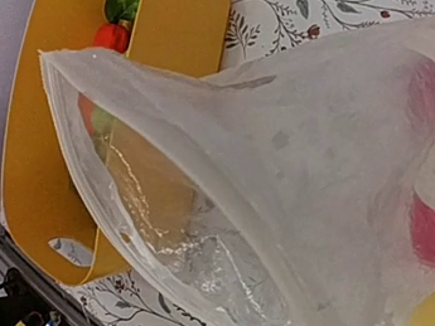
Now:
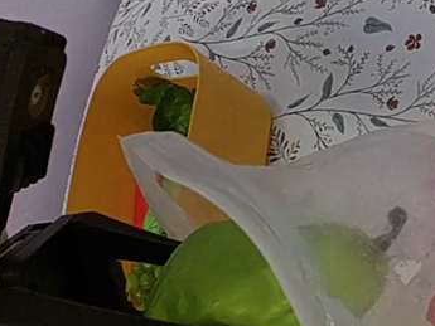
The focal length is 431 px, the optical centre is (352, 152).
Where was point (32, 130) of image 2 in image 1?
moved
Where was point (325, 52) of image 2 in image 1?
out of view
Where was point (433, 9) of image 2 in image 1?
out of view
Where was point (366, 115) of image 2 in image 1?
out of view
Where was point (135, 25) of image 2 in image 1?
out of view
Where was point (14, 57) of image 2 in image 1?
moved
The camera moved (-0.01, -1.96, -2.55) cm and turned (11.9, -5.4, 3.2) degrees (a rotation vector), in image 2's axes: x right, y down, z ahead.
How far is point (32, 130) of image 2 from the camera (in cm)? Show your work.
Match in image 1: it moved, so can't triangulate
Depth by eye ≈ 11.5 cm
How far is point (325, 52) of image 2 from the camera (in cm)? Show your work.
Match in image 1: out of view, so can't triangulate
Depth by eye ≈ 42.2 cm
